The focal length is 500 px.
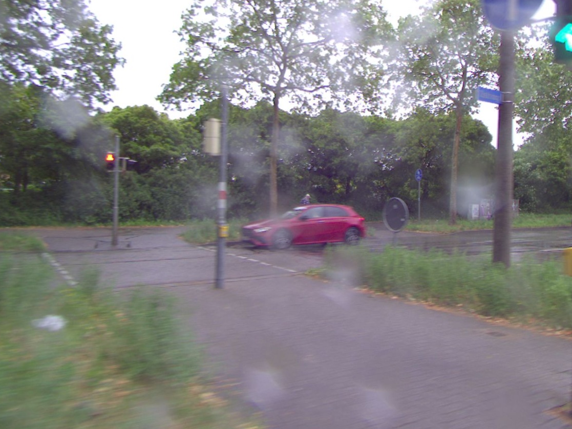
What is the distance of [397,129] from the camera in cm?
2767

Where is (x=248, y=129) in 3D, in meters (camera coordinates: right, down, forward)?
(-1.67, -3.69, 22.69)

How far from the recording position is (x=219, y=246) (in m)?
9.11

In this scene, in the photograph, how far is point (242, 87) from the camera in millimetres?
22297

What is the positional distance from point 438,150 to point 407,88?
23.1 ft

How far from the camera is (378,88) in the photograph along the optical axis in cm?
2067

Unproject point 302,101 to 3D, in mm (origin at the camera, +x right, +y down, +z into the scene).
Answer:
(753, -4926, 22549)

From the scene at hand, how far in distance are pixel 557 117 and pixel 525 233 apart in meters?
8.16

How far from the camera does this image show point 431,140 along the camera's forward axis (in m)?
30.4

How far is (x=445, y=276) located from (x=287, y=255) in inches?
237

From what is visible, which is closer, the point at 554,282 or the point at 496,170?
the point at 554,282

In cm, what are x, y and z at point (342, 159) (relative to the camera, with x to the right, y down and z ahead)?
(320, -295, 2819)

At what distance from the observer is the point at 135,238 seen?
17.6m

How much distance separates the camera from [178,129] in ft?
89.2

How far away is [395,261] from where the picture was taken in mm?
8680

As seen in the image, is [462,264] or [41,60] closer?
[462,264]

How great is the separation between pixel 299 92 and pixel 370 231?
7.61 meters

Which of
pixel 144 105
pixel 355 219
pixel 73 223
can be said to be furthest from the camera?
pixel 144 105

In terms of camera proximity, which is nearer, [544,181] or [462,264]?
[462,264]

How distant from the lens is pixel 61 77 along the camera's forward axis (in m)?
18.6

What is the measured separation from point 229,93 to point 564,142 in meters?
24.3

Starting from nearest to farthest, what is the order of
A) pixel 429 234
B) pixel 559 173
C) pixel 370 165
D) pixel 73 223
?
pixel 73 223
pixel 429 234
pixel 370 165
pixel 559 173

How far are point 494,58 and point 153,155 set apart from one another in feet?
78.3
